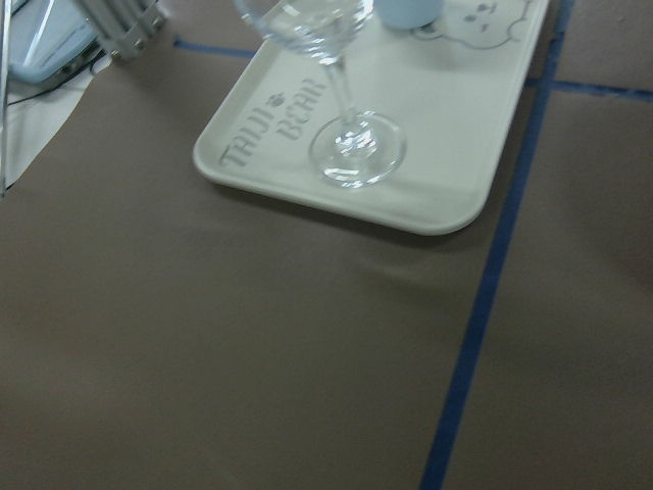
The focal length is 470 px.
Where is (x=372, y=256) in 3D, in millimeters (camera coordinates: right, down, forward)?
(30, 6, 306)

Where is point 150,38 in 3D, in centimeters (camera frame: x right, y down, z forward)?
(-18.8, -22.4, 50.6)

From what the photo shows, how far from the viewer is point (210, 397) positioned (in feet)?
0.935

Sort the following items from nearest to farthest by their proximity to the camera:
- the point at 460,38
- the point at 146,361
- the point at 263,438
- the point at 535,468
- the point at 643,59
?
the point at 535,468, the point at 263,438, the point at 146,361, the point at 643,59, the point at 460,38

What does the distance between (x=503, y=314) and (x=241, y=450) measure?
16.5 cm

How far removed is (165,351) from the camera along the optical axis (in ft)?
1.008

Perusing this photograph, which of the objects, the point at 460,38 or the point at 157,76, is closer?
the point at 460,38

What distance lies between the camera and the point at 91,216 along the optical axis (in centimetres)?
38.8

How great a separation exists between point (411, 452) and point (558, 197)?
0.176 metres

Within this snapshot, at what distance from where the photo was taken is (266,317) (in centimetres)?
30.4

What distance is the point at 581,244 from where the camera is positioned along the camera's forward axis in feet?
0.903

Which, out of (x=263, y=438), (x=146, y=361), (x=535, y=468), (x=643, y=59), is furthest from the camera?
(x=643, y=59)

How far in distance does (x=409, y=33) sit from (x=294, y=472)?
34.5 centimetres

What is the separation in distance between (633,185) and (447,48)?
17.7 centimetres

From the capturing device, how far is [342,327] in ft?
0.948

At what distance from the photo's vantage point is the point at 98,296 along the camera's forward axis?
0.343 meters

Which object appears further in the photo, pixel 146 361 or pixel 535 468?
pixel 146 361

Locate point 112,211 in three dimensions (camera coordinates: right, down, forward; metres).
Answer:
(-0.174, -0.029, 0.384)

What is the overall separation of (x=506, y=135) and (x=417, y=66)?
93 mm

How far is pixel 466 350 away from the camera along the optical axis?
26.6 cm

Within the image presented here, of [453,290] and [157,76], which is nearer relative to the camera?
[453,290]

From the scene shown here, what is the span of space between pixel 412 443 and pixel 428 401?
0.076ft

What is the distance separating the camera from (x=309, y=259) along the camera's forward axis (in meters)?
0.317
